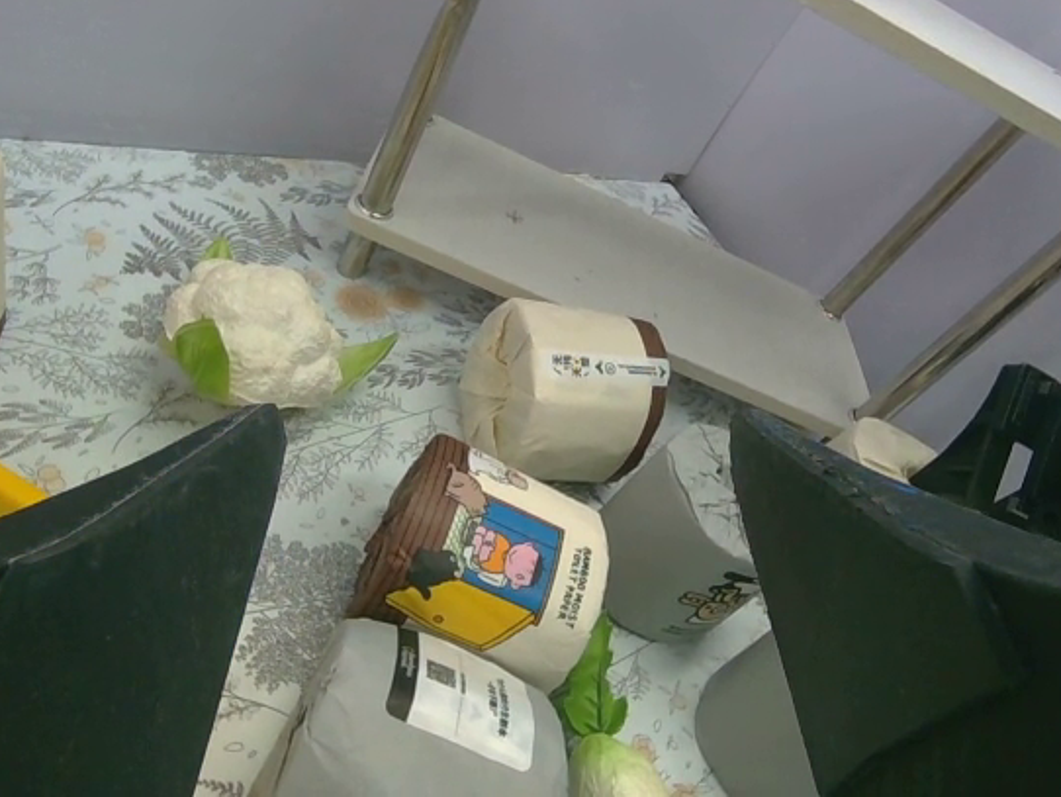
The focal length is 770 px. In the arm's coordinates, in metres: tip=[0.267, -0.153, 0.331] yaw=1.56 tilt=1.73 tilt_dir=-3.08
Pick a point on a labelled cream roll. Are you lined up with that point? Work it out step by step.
Labelled cream roll: pixel (488, 562)
Going straight down, the gripper lands: below the image
Gap right in the image: about 0.083 m
Gap up in the image: about 0.110 m
Image right, in the arm's axes = (cos(yaw), sin(yaw)) = (cos(1.56), sin(1.56)) = (0.011, 1.000)
Image up, in the arm's axes = (-sin(yaw), cos(yaw)) = (-1.000, 0.011)
Move = gap right * image right + gap up * image up = 0.083 * (0.011, 1.000) + 0.110 * (-1.000, 0.011) = (-0.109, 0.084) m
Target = tip + move = (0.267, -0.153) + (-0.109, 0.084) = (0.158, -0.069) m
Distance to move = sqrt((-0.109)^2 + 0.084^2) = 0.138 m
Lined up (within 0.02 m)? 0.138 >= 0.02, so no
